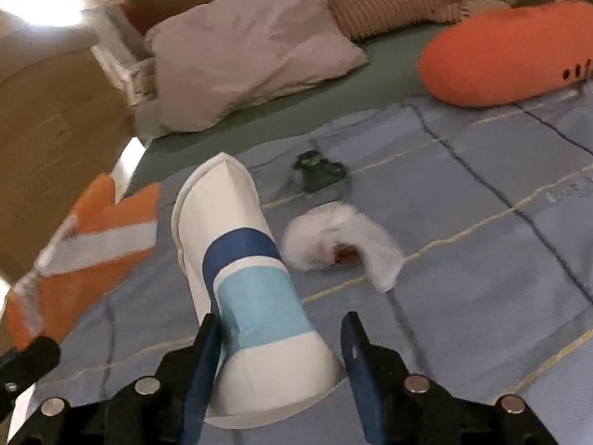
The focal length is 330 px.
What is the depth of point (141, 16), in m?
0.956
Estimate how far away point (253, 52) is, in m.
0.652
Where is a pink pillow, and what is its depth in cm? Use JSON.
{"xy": [257, 53], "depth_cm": 65.0}
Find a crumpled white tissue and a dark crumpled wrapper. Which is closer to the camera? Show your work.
Crumpled white tissue: pixel (323, 231), depth ≈ 29.1 cm
Dark crumpled wrapper: pixel (316, 169), depth ≈ 37.0 cm
Compare the depths: 29.1 < 37.0
Closer to the camera: crumpled white tissue
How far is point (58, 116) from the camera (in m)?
0.552
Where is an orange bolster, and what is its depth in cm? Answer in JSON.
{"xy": [516, 53], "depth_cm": 32.2}
